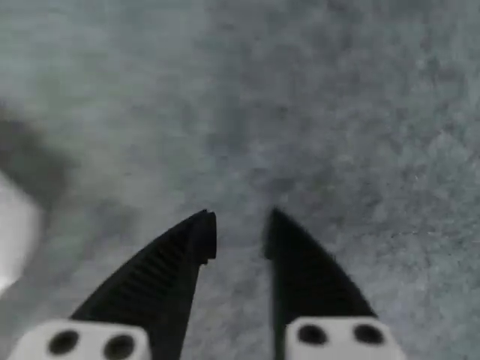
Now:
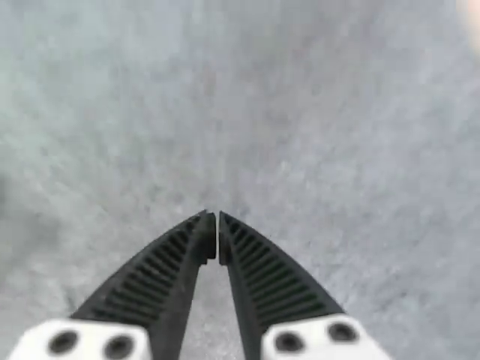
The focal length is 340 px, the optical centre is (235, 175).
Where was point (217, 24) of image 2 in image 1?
out of view
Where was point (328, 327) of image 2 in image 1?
on the gripper
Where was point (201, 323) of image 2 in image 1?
hidden
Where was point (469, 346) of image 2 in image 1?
out of view
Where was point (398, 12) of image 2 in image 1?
out of view
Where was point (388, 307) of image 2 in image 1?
out of view
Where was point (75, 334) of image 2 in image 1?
on the gripper
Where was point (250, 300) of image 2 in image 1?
on the gripper
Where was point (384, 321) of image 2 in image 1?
out of view
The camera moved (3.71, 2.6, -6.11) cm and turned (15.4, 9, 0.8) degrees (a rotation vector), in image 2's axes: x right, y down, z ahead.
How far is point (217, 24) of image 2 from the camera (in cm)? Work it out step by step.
Same point in image 1: out of view, so can't triangulate
Estimated depth ≈ 19.2 cm
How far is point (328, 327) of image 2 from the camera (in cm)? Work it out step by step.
Same point in image 1: it moves with the camera, so can't triangulate
Estimated depth ≈ 7.7 cm
